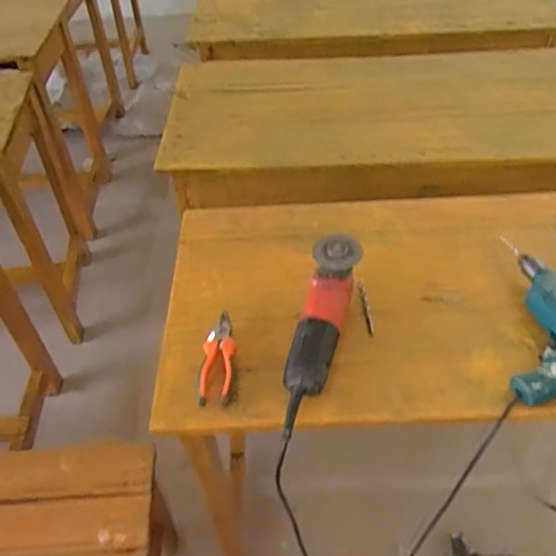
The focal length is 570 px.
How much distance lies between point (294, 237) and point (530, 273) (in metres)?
0.40

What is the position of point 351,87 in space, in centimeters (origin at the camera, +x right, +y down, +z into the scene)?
(18.4, -47.8, 143.7)

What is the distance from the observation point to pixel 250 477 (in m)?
1.33

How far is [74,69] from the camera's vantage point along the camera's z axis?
2.13 m

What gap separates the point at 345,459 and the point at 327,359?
2.616 ft

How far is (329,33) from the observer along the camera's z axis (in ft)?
5.52

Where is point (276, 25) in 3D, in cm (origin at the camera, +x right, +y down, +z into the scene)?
(-0.4, -75.3, 170.3)

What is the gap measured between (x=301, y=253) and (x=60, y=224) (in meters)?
1.11

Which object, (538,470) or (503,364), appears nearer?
(503,364)

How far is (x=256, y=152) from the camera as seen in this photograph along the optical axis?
1.25 metres

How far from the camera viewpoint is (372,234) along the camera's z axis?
103.7 centimetres

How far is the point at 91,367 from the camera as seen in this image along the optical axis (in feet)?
5.89

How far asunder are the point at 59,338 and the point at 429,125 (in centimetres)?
122.3

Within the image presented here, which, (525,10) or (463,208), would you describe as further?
(525,10)

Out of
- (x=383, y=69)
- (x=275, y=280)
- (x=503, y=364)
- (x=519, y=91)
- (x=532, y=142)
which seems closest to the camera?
(x=503, y=364)

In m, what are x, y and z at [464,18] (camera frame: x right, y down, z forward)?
(0.518, -0.723, 1.593)

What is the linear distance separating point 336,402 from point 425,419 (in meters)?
0.12

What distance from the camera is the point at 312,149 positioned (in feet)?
4.09

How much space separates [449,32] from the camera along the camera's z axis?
157.0 cm

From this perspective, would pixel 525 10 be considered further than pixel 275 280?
Yes

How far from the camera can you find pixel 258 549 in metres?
1.33

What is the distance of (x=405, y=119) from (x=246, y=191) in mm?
400

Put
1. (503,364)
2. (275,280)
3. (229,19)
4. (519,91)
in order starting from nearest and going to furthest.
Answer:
1. (503,364)
2. (275,280)
3. (519,91)
4. (229,19)
